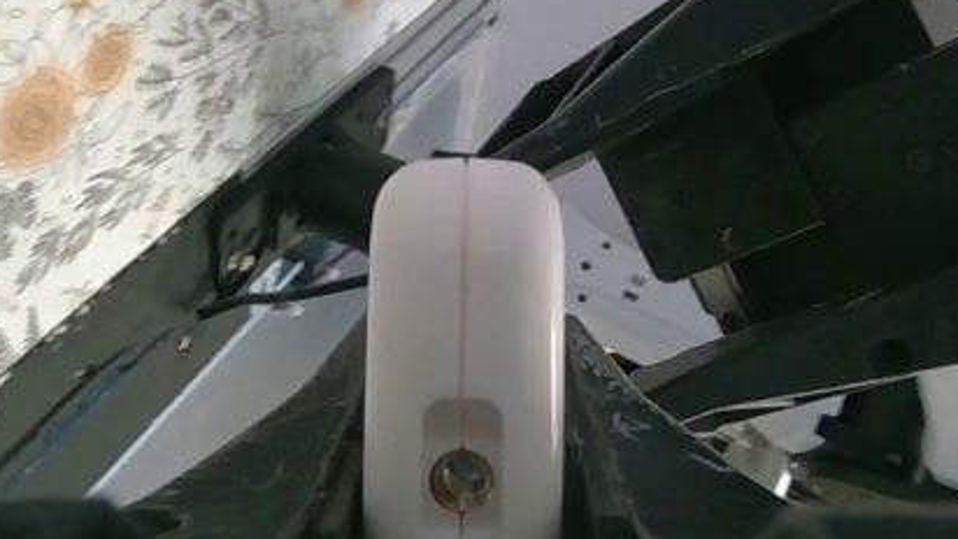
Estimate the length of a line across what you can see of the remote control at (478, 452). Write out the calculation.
True size ≈ 1.6 cm
Endpoints: (363, 450), (563, 454)
Apparent size = √((563 − 363)² + (454 − 450)²) = 200 px
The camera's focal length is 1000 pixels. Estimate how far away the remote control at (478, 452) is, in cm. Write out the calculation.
Distance = focal length × true size ÷ apparent size = 1000 × 1.6 ÷ 200 = 8.0 cm
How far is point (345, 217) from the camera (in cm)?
60.5
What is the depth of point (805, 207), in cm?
21.3
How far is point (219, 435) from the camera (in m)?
0.652
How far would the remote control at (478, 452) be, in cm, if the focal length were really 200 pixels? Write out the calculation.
Distance = focal length × true size ÷ apparent size = 200 × 1.6 ÷ 200 = 1.6 cm
